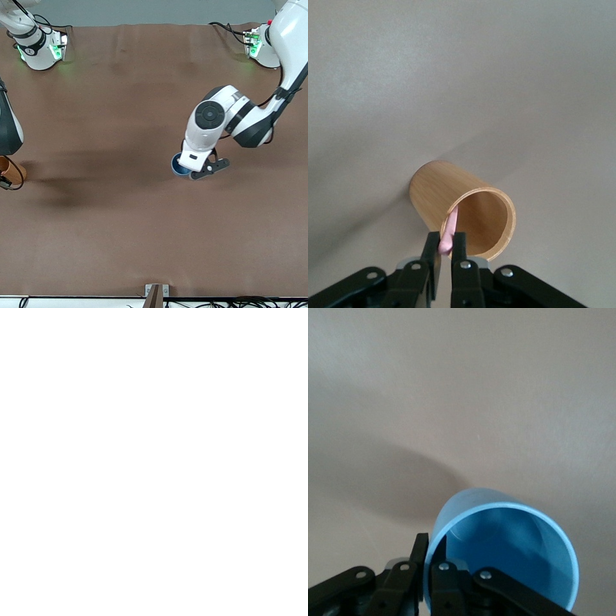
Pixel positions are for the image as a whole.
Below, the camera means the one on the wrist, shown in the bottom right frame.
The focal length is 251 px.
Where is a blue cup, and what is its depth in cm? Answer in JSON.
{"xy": [509, 554], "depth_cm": 19.4}
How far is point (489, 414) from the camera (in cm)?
24.7
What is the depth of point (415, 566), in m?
0.12
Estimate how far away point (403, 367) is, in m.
0.24
